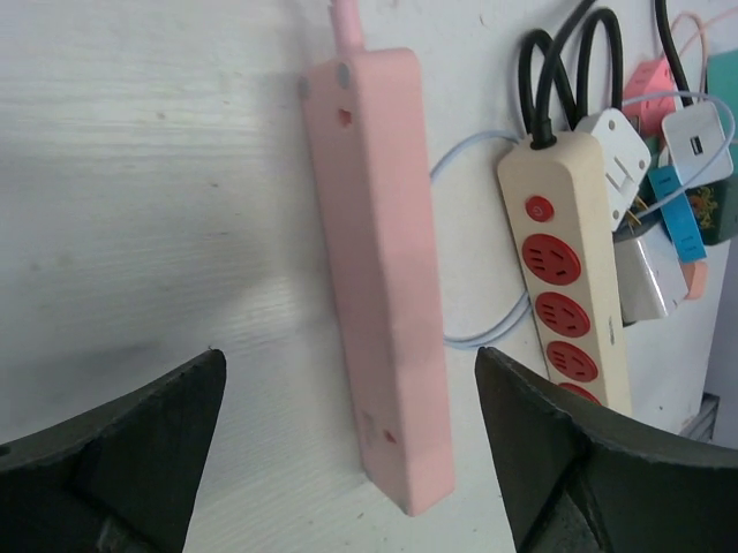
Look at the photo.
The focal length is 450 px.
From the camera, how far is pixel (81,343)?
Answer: around 14.5 cm
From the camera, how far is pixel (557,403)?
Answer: around 9.6 cm
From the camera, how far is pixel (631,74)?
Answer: around 33.5 cm
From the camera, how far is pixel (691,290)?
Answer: around 43.9 cm
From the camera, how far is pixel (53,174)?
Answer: around 13.2 cm
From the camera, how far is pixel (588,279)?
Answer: around 25.2 cm
